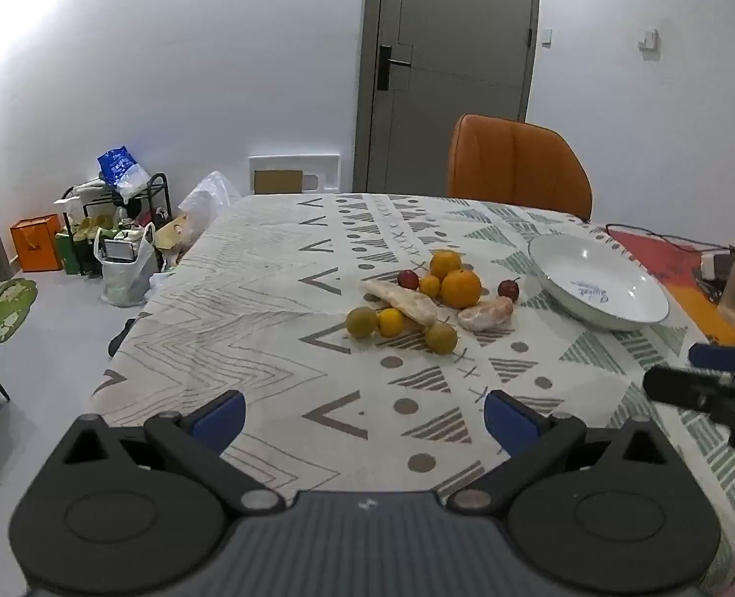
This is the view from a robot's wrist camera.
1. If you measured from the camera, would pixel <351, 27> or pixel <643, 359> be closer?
pixel <643, 359>
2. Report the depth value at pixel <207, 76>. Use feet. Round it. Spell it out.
five feet
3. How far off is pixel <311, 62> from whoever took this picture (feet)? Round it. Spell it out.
five feet
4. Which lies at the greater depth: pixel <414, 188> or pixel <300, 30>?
pixel <414, 188>
